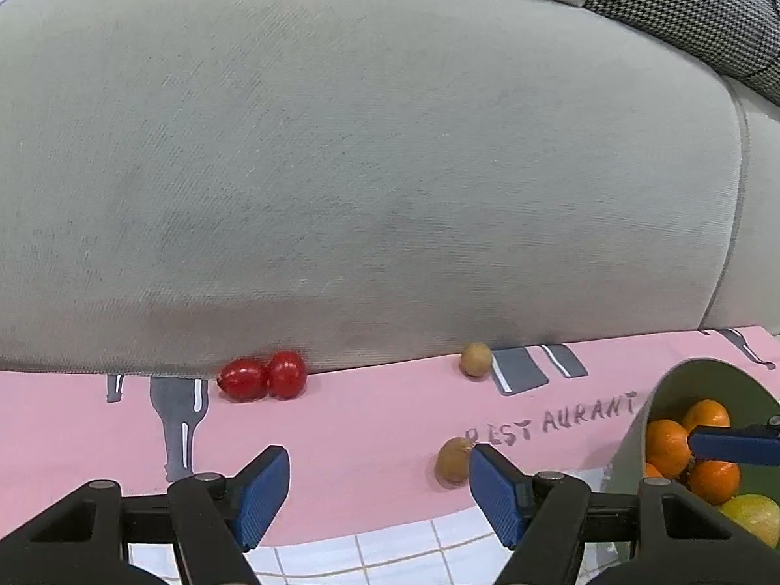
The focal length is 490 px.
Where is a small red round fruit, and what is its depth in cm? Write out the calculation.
Pixel: (287, 370)
Edge pixels: (287, 351), (287, 398)
Size in the image = 398 - 351 = 47 px
Actual size ≈ 3.1 cm
Distance from the camera = focal length * actual size / size in the image = 490 * 3.1 / 47 = 32.3 cm
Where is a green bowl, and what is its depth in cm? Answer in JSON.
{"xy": [693, 382], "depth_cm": 29.3}
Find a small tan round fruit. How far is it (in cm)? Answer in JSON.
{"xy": [475, 361], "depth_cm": 34.7}
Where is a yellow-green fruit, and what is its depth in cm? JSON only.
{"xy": [758, 514], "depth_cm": 23.4}
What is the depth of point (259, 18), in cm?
23.9
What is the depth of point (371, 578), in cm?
23.7
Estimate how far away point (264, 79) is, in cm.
25.2
